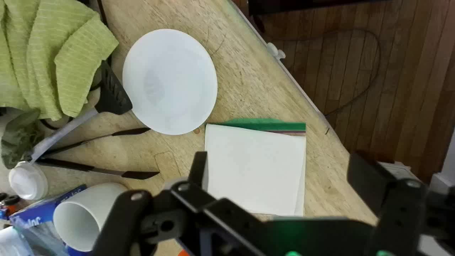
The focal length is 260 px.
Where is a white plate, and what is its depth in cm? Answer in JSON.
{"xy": [170, 81], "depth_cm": 43.9}
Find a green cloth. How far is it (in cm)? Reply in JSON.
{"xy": [53, 53], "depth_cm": 44.4}
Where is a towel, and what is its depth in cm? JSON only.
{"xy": [255, 167], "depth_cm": 43.5}
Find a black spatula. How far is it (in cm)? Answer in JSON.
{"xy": [110, 94], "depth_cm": 46.3}
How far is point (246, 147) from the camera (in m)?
0.431
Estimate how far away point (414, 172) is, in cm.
125.0
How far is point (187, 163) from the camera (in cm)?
47.3
